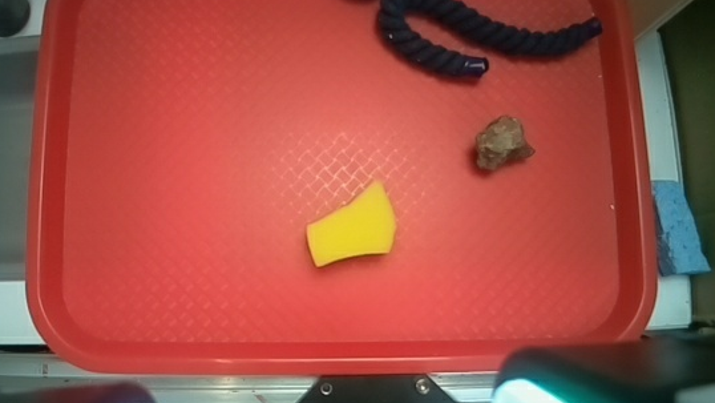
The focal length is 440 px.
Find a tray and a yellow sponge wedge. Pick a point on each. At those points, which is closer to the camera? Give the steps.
Tray: pixel (198, 198), depth ≈ 29.5 cm
Yellow sponge wedge: pixel (351, 229), depth ≈ 26.8 cm
Compare the depths: 26.8 < 29.5
Closer to the camera: yellow sponge wedge
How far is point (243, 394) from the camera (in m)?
0.29
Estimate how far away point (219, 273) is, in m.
0.29
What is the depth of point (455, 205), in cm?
29.7
